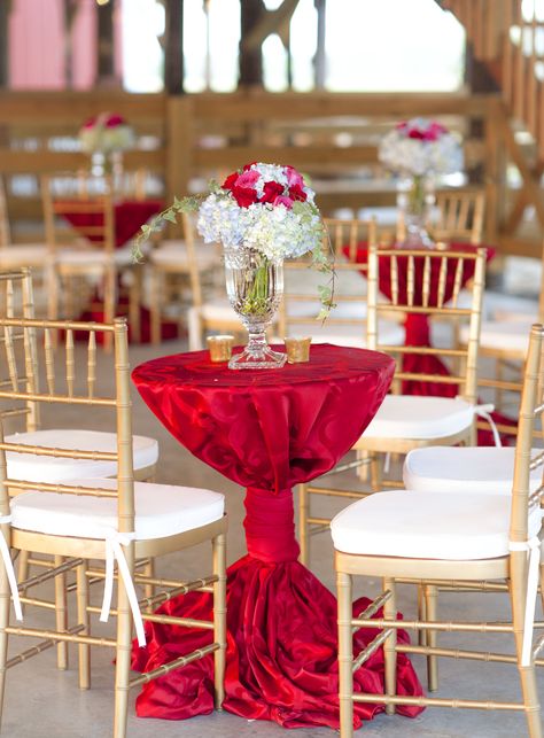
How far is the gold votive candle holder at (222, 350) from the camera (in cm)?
483.0
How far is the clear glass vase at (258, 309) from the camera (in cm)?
476.8
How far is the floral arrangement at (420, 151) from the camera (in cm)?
875.0
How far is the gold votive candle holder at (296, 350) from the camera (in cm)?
474.4
